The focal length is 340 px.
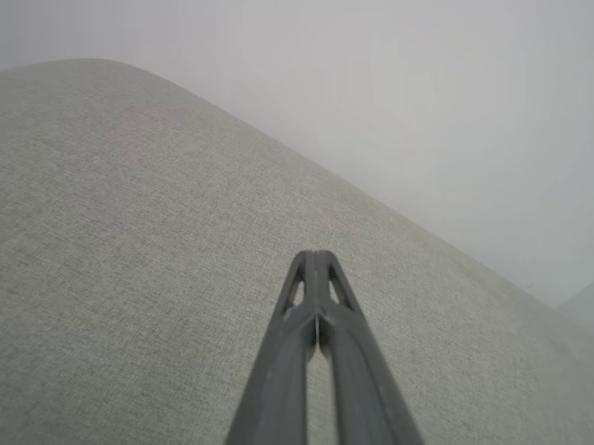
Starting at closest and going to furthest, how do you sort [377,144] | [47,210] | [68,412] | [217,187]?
[68,412]
[47,210]
[217,187]
[377,144]

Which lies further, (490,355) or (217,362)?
(490,355)

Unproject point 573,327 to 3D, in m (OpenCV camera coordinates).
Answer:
(0.441, 0.168, 0.512)

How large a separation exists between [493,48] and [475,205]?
11.69 inches

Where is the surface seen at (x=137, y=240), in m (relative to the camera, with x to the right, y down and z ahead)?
(-0.110, 0.012, 0.241)

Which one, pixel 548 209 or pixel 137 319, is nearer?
pixel 137 319

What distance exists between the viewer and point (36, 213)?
0.739 feet

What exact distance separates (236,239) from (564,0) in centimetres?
59.3

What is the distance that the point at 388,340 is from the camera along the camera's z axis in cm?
27.4

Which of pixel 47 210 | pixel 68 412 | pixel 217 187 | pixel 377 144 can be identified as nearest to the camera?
pixel 68 412

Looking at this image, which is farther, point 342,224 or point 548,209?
point 548,209

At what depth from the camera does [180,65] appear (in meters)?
0.604

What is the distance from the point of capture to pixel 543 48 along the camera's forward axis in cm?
49.7

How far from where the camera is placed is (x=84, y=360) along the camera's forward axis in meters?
0.179

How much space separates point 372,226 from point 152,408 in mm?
295

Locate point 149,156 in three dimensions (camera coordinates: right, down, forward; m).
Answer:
(-0.136, -0.062, 0.317)

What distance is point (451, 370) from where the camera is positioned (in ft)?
0.928

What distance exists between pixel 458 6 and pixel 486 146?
247 millimetres

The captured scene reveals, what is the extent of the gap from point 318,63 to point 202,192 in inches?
15.03

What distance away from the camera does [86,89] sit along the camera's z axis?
37.0cm

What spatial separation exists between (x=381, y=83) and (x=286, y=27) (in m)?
0.184

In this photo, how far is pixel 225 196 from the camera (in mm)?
317

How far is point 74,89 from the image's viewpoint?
35.9 cm
